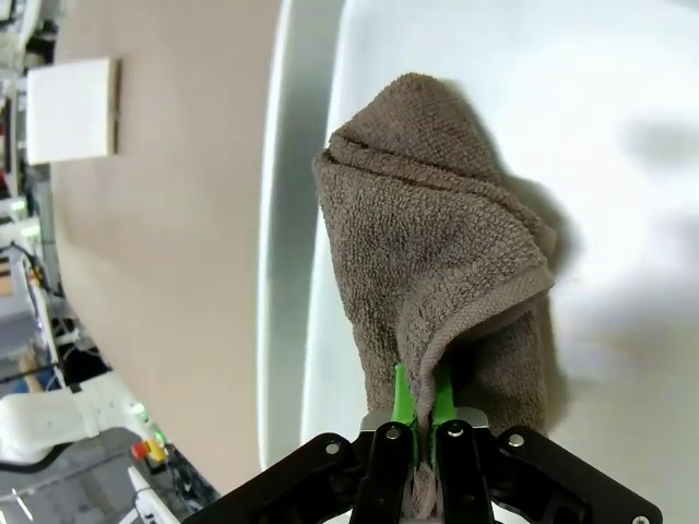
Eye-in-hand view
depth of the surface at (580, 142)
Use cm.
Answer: 11.4 cm
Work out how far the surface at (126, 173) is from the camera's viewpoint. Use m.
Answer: 0.354 m
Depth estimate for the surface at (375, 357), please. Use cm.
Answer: 15.3 cm
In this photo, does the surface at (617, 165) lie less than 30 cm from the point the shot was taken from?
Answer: Yes
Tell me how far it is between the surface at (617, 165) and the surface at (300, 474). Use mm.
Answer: 133 mm
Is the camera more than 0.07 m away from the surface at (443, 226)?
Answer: Yes
